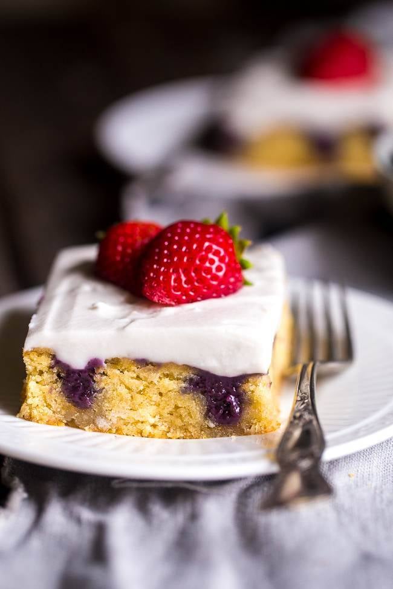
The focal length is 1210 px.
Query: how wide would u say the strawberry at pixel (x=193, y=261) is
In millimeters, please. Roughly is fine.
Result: It's about 24 millimetres across.
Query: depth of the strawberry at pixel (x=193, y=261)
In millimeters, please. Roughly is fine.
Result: Looks like 366 millimetres.
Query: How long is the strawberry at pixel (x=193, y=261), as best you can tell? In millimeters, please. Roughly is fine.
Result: around 34 millimetres
